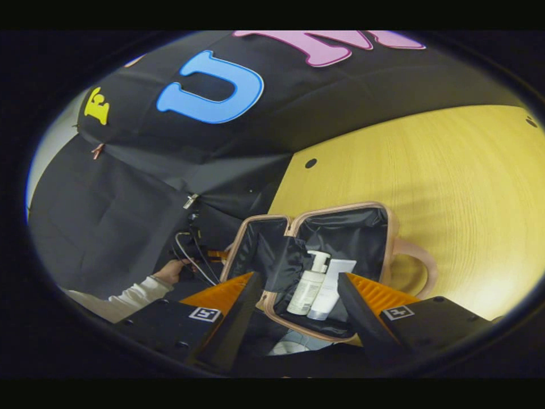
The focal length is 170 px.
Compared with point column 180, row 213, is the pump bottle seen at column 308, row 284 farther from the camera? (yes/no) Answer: no
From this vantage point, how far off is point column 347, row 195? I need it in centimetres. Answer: 38.1
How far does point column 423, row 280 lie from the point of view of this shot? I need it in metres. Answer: 0.160
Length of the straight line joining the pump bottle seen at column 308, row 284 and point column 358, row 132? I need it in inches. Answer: 19.5
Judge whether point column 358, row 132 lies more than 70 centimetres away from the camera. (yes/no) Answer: no
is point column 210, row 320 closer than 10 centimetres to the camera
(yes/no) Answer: yes
